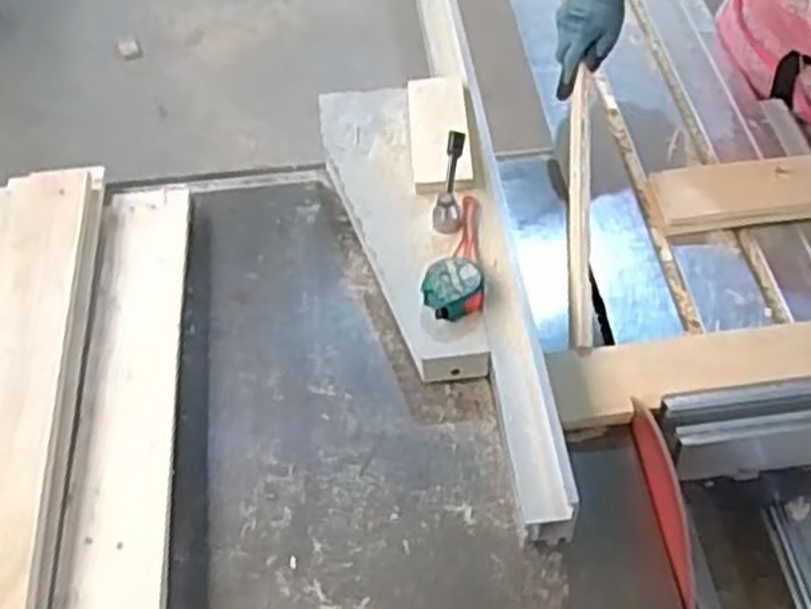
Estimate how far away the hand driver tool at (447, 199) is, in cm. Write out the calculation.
Edges: (451, 131), (445, 235)
Actual size parallel to the image plane: about 11.9 cm
Size in the image = sqrt((451 - 445)^2 + (235 - 131)^2) = 104 px
Focal length: about 890 px
Distance from the camera = focal length * actual size / size in the image = 890 * 11.9 / 104 = 101.8 cm
